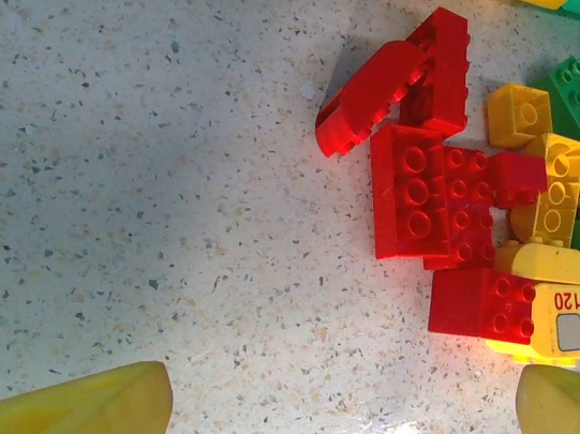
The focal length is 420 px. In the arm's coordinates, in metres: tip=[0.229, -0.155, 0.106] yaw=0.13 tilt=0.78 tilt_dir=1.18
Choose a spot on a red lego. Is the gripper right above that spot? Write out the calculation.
Red lego: pixel (478, 302)
Spot straight below the gripper: (244, 349)
Gap right in the image ≈ 0.096 m
Gap up in the image ≈ 0.021 m
Image right, in the arm's axes = (cos(yaw), sin(yaw)) = (cos(0.13), sin(0.13)) = (0.992, 0.130)
Image up, in the arm's axes = (-sin(yaw), cos(yaw)) = (-0.130, 0.992)
Move = gap right × image right + gap up × image up = 0.096 × (0.992, 0.130) + 0.021 × (-0.130, 0.992) = (0.093, 0.033) m
Target = tip + move = (0.229, -0.155) + (0.093, 0.033) = (0.322, -0.122) m
Length of the move = √(0.093² + 0.033²) = 0.099 m
Lined up (within 0.02 m)? 0.099 ≥ 0.02, so no
